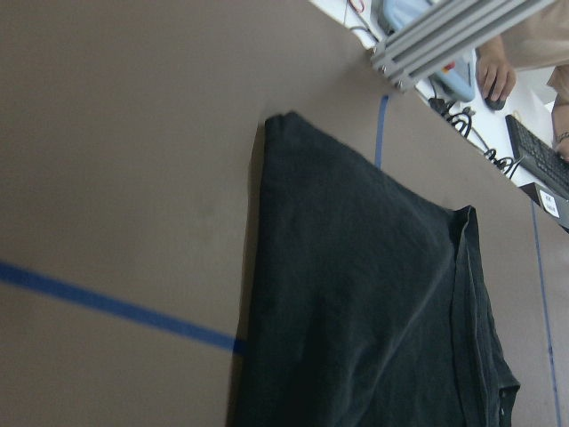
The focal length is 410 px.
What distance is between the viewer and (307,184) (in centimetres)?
36.2

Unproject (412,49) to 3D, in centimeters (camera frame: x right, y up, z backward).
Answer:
(14.7, 19.2, -47.7)

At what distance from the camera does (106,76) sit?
281 millimetres

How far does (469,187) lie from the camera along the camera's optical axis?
583 millimetres

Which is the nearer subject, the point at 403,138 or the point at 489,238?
the point at 403,138

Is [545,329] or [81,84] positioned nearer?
[81,84]

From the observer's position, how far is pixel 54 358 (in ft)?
0.699

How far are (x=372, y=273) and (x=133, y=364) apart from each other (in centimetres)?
22.3

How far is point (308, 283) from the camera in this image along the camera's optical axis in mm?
329

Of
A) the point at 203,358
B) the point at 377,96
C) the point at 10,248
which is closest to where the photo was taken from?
the point at 10,248

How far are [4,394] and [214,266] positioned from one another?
135 mm

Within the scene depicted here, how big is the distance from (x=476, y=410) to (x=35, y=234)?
17.14 inches

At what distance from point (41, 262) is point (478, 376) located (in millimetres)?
423

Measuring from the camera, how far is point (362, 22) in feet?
2.466

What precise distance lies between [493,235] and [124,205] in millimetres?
511

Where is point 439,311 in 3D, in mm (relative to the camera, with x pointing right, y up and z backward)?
(164, -102, -438)

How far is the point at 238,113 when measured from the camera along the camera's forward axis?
1.134 ft

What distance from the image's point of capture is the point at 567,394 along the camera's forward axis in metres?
0.580

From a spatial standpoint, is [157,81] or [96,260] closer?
[96,260]

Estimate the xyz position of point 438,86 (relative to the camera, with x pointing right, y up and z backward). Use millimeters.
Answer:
(323, 271, -868)

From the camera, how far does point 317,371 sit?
0.303 meters

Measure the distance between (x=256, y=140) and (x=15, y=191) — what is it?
0.597 ft

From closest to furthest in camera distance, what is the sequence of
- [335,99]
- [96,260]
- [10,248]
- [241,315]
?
[10,248] < [96,260] < [241,315] < [335,99]
